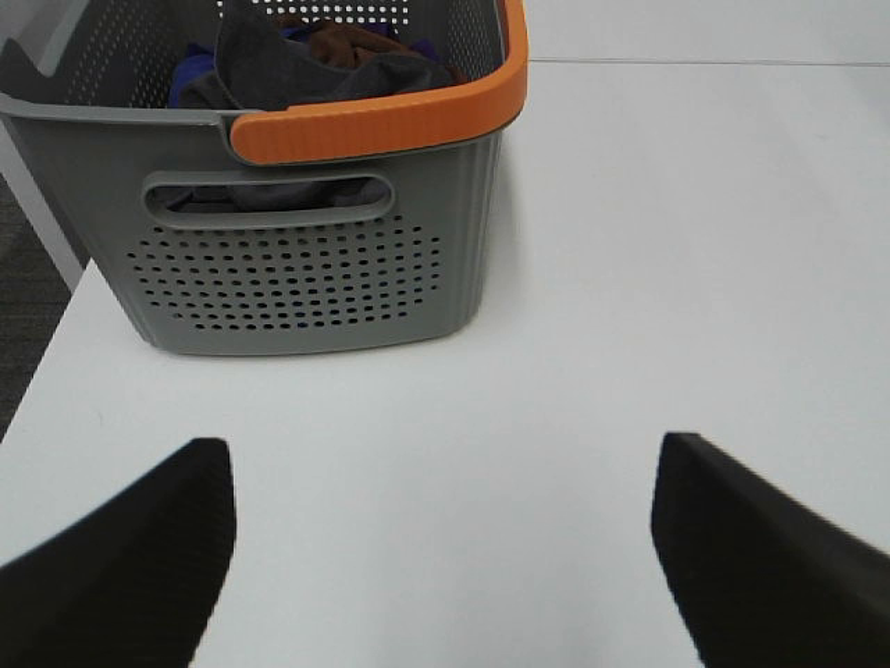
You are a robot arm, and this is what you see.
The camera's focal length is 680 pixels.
How far is the basket at pixel [384, 272] from the end of the gripper fingers? Measure in millimeters.
282 millimetres.
